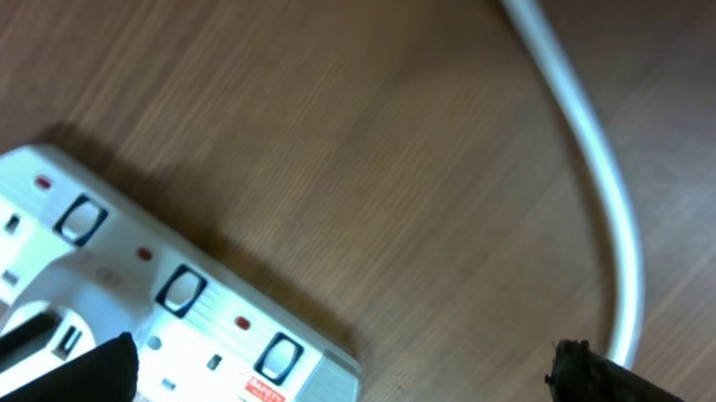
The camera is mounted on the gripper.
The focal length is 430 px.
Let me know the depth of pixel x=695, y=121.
206 mm

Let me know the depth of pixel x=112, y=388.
83 mm

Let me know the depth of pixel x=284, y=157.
208 mm

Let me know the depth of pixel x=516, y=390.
226 mm

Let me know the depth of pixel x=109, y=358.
82 mm

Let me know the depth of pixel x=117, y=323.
166 mm

